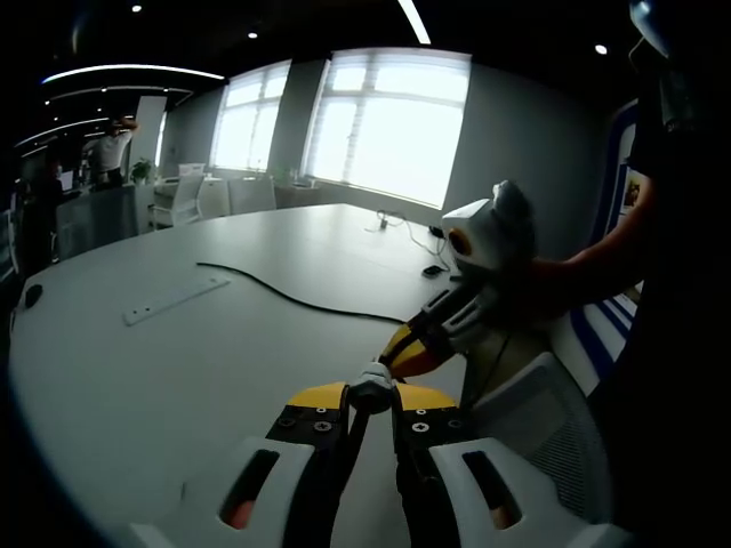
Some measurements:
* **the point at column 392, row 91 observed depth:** 2.1 m
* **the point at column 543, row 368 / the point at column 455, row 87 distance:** 2.7 m
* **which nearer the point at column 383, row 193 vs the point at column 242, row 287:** the point at column 242, row 287
